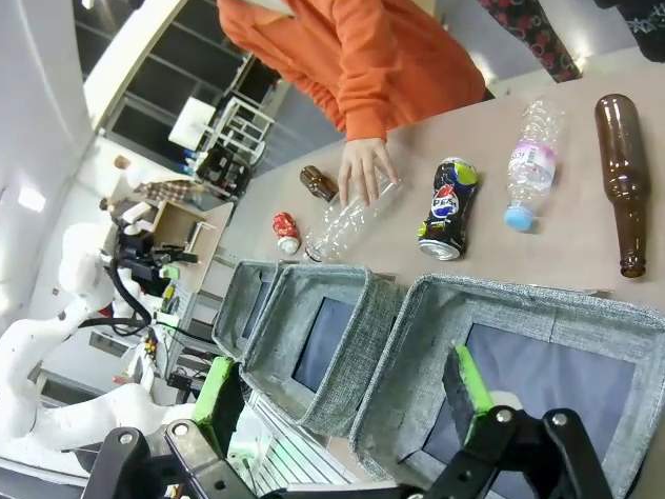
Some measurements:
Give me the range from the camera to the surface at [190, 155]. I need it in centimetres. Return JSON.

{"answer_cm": 527.2}

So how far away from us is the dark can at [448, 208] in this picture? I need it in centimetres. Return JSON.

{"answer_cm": 46.8}

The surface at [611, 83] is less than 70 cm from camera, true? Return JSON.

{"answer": true}

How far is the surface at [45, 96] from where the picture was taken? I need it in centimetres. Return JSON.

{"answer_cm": 266.4}

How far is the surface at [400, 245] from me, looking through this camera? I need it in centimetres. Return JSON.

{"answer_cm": 59.0}

